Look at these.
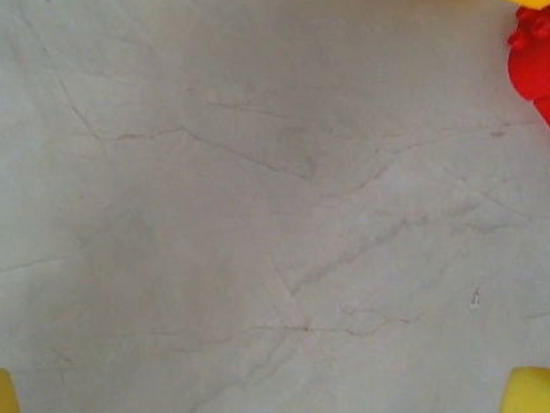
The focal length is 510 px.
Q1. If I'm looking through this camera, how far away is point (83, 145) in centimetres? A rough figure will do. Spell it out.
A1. twenty centimetres

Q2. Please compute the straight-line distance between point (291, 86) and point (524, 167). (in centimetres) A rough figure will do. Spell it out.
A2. thirteen centimetres

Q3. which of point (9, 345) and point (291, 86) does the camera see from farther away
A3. point (291, 86)

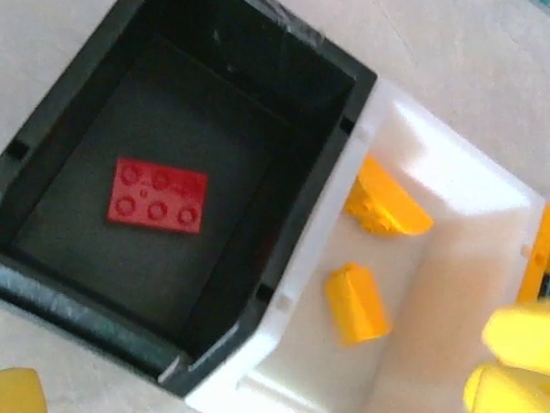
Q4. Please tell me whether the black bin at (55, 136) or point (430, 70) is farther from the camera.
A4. point (430, 70)

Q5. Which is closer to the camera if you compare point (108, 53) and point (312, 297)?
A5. point (108, 53)

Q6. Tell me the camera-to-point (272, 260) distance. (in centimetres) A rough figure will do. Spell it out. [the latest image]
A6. twenty-two centimetres

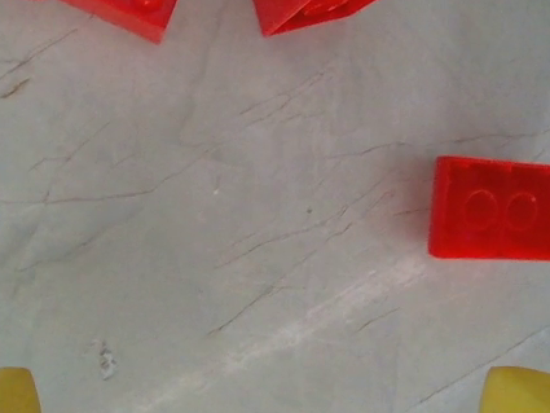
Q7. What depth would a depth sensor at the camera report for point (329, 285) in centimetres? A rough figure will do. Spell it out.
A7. seventeen centimetres

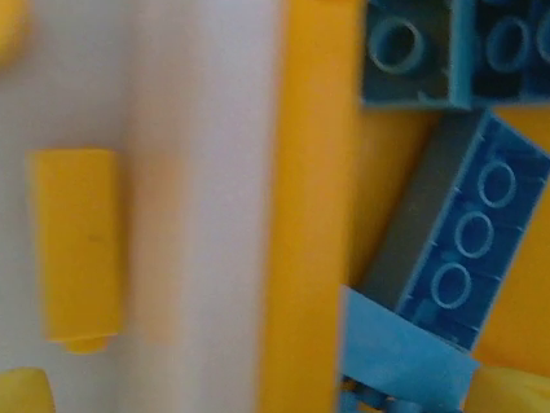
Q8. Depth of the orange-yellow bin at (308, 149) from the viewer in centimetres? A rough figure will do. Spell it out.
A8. seven centimetres

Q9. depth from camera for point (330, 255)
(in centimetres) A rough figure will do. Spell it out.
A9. seven centimetres

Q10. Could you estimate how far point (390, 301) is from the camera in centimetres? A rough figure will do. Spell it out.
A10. fifteen centimetres

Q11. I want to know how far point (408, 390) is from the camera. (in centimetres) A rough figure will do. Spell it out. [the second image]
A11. twenty-nine centimetres

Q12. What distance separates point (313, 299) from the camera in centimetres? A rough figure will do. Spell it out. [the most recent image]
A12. seven centimetres

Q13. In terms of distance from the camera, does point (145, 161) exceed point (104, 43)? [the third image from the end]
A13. yes

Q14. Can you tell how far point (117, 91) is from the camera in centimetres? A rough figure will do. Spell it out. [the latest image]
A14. thirteen centimetres

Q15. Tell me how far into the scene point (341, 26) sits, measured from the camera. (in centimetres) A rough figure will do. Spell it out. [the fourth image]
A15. seven centimetres

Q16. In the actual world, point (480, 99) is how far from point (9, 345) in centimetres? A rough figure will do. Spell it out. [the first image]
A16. twenty-four centimetres

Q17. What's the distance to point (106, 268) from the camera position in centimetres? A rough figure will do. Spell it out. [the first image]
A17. twenty centimetres

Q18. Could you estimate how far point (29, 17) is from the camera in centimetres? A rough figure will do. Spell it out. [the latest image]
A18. twelve centimetres

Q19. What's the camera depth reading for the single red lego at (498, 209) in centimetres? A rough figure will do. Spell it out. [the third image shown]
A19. sixteen centimetres

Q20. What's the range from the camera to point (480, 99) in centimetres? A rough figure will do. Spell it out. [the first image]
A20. twenty-six centimetres

